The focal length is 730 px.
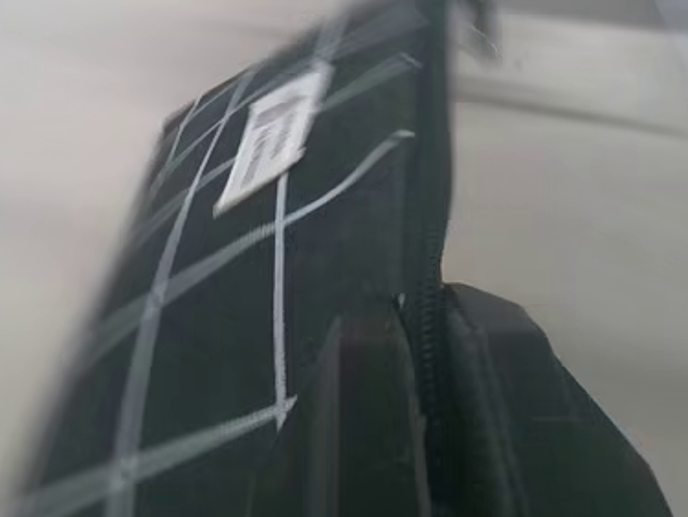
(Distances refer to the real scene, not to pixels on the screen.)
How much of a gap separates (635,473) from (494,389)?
15mm

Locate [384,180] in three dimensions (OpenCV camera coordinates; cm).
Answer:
(0.7, -1.4, 12.7)

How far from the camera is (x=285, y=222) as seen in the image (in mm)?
142

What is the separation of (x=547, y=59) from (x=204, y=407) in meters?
0.284

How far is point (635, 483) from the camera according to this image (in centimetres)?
6.3

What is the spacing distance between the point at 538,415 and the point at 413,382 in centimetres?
1.3

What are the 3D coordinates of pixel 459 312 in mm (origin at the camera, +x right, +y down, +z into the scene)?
(13, 6, 82)

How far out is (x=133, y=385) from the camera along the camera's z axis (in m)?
0.144

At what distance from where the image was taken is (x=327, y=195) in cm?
13.8

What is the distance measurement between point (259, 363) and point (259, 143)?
78 mm

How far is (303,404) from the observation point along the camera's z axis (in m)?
0.072

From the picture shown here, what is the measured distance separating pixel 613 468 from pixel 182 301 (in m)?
0.107

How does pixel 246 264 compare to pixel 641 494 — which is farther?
pixel 246 264

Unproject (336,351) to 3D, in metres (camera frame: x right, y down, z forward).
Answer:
(-0.001, 0.010, 0.075)

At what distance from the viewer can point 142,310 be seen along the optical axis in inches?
6.52

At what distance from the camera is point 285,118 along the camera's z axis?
0.595 ft

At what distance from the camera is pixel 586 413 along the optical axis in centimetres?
6.8

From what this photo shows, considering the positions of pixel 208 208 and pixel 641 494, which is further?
pixel 208 208

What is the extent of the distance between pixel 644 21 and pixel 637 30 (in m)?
0.014

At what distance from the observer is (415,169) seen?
4.88 inches
